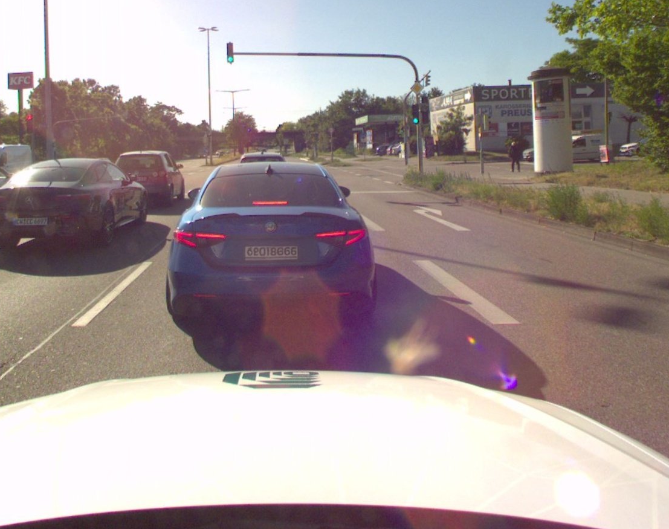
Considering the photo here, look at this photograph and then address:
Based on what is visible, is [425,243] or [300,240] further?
[425,243]

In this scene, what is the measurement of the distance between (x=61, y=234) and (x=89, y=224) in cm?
42

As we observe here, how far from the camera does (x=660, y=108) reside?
1600 cm

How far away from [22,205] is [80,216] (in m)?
0.87

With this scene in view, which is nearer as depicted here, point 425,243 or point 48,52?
point 425,243

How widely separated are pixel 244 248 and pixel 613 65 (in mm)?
16688

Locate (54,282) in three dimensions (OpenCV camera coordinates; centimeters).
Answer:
(-331, 22, 668)

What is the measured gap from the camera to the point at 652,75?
1613 cm

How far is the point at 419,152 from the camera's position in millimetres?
62854

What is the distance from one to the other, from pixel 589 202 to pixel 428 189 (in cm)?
770

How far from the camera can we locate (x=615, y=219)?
10.6 metres

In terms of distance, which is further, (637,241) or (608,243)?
(608,243)

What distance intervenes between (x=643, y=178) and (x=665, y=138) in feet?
4.09

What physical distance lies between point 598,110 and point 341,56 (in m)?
41.1

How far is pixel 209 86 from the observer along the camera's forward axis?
2288 inches

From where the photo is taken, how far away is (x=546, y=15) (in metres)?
25.2

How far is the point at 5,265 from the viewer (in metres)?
7.85

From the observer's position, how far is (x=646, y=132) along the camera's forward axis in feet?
57.0

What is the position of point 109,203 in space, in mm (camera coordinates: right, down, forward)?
(-3848, -993, 9521)

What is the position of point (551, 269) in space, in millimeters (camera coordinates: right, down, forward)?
(2667, 0, 7945)

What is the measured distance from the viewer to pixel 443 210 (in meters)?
15.3

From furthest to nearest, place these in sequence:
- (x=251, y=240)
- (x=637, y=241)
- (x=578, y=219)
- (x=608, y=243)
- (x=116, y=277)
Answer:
(x=578, y=219) > (x=608, y=243) > (x=637, y=241) > (x=116, y=277) > (x=251, y=240)

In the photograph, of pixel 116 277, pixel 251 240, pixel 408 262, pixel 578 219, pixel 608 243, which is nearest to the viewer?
pixel 251 240
